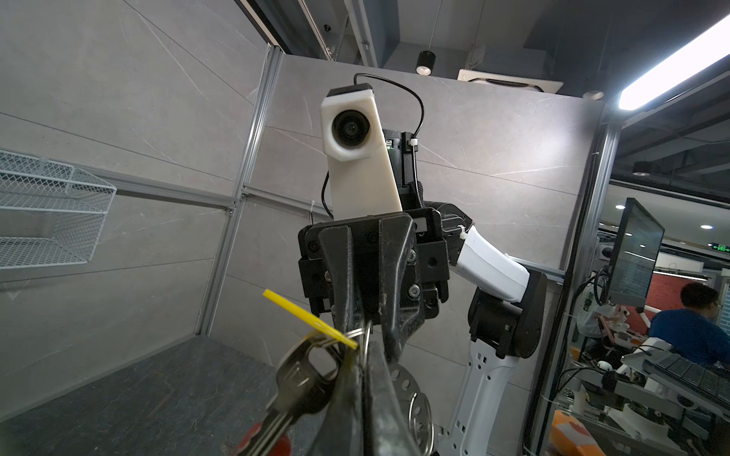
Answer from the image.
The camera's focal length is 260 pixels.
The distance from the surface at (267, 221) to the surface at (211, 47) is 0.48m.
Between the surface at (212, 436) and the surface at (267, 221), the one lying at greater depth is the surface at (267, 221).
The surface at (132, 81) sits 0.52m from the camera.
Measured in 3D, the distance from the surface at (517, 415) to the surface at (653, 425) is 0.68m.
Seen from the camera, the surface at (596, 401) lies at a depth of 1.05m.
